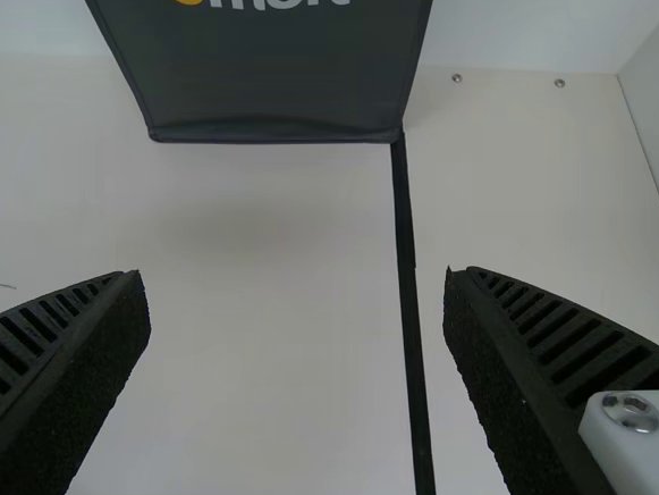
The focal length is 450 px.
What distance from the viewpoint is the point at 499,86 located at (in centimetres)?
59.0

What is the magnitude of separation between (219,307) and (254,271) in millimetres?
50

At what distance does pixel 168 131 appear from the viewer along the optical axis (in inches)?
20.22

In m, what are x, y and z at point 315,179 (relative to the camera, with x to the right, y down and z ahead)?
(-0.016, -0.077, 0.512)

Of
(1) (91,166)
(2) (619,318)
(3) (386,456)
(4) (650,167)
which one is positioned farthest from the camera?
(4) (650,167)

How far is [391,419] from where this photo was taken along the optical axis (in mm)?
404

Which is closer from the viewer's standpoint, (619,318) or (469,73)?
(619,318)

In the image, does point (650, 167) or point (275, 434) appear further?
point (650, 167)

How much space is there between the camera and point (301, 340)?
16.99 inches

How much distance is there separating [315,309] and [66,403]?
14.65 inches

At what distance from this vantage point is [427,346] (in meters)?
0.43

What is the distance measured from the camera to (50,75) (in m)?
0.56

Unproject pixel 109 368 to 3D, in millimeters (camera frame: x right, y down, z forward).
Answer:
(-47, 26, 94)

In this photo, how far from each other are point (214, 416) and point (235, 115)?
311mm

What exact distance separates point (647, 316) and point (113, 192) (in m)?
0.59

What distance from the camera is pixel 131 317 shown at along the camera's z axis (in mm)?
105

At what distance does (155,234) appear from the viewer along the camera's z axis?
472 millimetres

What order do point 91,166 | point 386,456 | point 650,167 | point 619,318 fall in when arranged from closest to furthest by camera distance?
point 386,456
point 619,318
point 91,166
point 650,167

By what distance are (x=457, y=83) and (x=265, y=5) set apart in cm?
31.7

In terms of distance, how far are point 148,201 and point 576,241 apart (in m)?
0.48

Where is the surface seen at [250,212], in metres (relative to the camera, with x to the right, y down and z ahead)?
(-0.087, -0.038, 0.489)

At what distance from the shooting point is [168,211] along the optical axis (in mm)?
485

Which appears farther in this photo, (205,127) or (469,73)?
(469,73)
